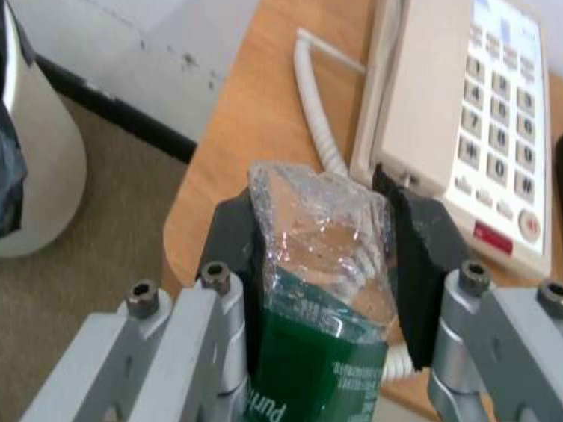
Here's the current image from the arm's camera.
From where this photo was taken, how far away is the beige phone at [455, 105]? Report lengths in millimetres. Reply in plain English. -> I'd estimate 241 mm.
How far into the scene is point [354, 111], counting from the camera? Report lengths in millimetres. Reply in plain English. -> Roughly 294 mm from the viewpoint.
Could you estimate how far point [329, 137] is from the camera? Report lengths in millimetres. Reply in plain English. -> Roughly 258 mm.
